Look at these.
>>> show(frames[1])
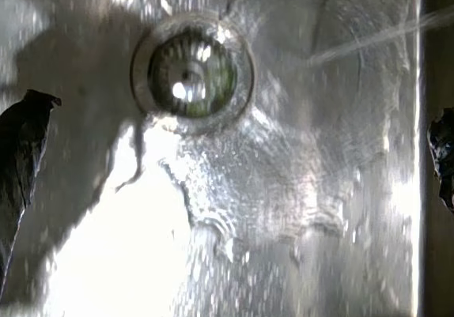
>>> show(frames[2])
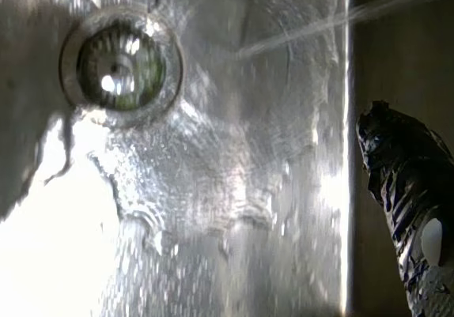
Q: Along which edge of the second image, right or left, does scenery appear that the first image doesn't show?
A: right
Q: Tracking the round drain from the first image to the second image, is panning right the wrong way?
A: yes
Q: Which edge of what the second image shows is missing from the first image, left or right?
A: right
